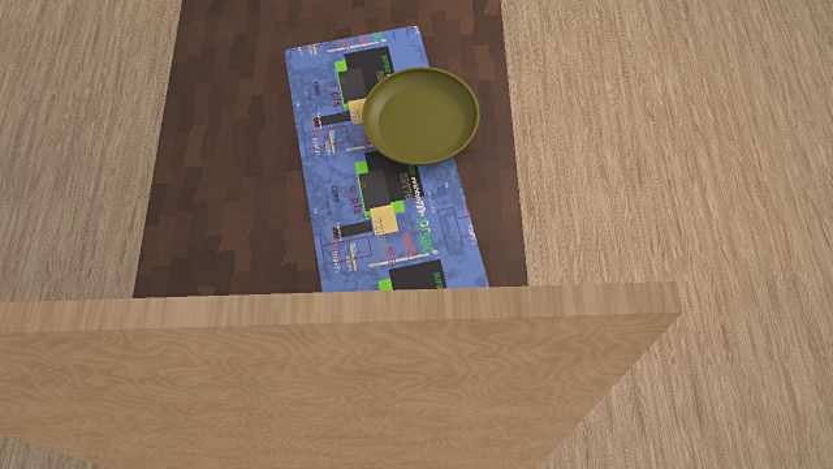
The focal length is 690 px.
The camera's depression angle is 64°.
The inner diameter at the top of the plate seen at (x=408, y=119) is 18 cm.
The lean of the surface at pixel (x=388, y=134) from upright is 88°.
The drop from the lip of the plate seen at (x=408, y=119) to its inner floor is 2 cm.
